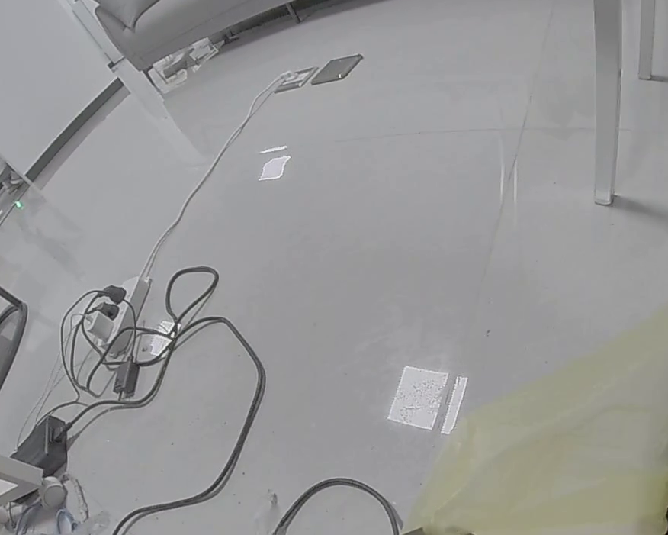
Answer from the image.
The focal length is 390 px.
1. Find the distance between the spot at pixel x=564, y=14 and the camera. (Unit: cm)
Approx. 85.6 cm.
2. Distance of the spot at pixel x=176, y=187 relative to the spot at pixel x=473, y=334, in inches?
Approx. 37.8 in.
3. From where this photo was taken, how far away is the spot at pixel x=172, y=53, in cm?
Approx. 215.5 cm.
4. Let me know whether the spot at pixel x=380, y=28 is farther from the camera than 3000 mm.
No.
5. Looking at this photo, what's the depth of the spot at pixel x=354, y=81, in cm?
Approx. 103.4 cm.
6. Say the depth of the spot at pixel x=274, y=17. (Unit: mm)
Approx. 2102 mm.
